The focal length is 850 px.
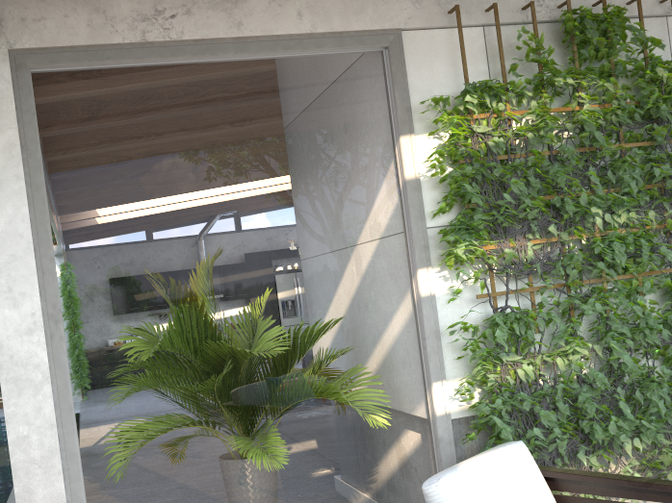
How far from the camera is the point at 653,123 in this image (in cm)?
443

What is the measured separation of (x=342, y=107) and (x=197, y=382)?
1473mm

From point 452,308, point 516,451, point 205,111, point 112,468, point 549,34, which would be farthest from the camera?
point 549,34

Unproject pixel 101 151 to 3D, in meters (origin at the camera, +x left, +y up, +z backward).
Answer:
(1.05, 0.45, -3.79)

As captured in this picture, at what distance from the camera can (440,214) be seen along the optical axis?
4.11 metres

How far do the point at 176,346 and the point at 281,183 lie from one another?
0.91 metres

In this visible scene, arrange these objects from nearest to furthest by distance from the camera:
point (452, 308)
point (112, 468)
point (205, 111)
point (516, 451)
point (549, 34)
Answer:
point (516, 451) < point (112, 468) < point (205, 111) < point (452, 308) < point (549, 34)

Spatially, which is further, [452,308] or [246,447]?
[452,308]

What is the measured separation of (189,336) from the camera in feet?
12.6

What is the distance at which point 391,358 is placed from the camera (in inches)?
162

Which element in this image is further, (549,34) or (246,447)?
(549,34)

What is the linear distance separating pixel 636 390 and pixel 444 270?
3.70ft

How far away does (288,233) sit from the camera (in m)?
4.01

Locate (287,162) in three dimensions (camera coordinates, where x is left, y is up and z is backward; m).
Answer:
(0.23, 0.42, -4.03)

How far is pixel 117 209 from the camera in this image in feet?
12.4

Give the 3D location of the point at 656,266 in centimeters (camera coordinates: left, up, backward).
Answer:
(-160, -8, -438)

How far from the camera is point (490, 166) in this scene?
405 cm

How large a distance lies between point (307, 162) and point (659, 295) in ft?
6.51

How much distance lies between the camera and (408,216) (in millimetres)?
4158

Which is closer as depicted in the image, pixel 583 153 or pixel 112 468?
pixel 112 468

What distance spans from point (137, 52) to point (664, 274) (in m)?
2.83

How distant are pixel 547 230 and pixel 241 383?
1652 millimetres

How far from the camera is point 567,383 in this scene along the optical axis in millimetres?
4172
